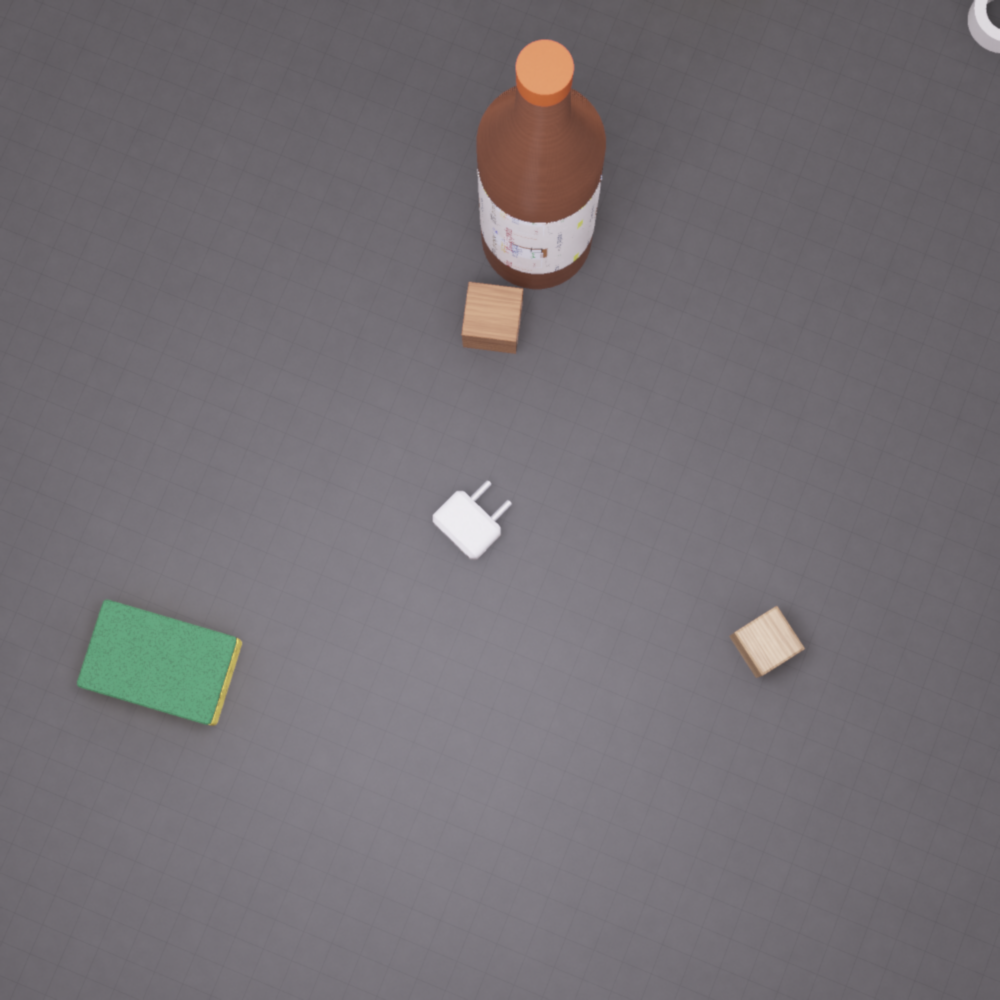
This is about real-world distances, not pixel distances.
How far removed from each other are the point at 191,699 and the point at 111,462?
174 mm

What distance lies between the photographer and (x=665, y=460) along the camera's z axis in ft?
4.02

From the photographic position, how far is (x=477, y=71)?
1.27 meters

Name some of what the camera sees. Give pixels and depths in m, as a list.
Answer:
- bottle (539, 172): 1.037 m

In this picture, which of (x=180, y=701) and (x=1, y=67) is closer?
(x=180, y=701)

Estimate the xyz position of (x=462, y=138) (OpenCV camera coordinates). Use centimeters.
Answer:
(-2.6, -25.0, 126.1)

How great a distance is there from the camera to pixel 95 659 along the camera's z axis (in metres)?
1.18

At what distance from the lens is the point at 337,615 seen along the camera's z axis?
121.2cm

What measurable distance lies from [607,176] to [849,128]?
0.17 m

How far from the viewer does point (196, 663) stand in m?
1.18

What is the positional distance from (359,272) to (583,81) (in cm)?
20.6

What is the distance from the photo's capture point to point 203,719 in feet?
3.85

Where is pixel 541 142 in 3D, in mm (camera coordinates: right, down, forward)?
(23, -199, 1016)

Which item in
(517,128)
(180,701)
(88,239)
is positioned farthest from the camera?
(88,239)

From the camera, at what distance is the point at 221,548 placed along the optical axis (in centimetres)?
121.9

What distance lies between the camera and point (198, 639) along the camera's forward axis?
118.2 centimetres

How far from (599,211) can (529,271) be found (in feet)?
0.28

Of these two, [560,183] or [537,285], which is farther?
[537,285]
